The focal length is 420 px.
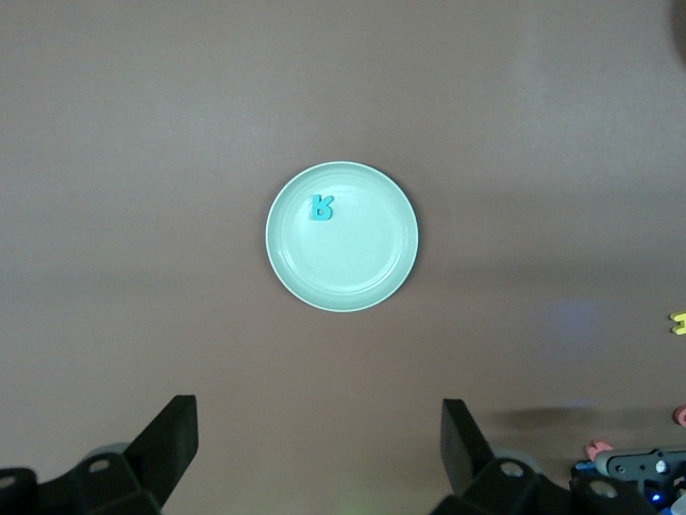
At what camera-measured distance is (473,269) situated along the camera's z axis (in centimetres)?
57.4

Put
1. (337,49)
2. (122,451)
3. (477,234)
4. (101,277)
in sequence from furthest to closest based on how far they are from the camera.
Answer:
(101,277) → (477,234) → (337,49) → (122,451)

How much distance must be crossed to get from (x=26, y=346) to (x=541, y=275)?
2.530ft

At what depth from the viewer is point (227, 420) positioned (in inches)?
25.42

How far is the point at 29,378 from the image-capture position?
2.114 ft

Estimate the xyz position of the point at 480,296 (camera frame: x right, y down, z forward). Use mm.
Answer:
(188, 49, 582)

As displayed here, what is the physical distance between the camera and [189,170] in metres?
0.560

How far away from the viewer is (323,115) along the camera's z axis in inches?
21.13

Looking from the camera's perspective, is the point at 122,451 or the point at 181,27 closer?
the point at 122,451

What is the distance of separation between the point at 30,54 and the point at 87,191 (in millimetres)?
182

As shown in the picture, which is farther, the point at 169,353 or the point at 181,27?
the point at 169,353

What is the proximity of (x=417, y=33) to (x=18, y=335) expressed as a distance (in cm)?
71.7

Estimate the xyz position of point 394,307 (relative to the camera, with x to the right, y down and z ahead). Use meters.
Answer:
(0.069, 0.064, 0.591)

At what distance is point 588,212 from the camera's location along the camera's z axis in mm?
550

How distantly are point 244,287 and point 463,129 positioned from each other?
14.40 inches

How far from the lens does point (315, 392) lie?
0.627 m

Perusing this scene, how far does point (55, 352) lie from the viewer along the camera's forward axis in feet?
2.074
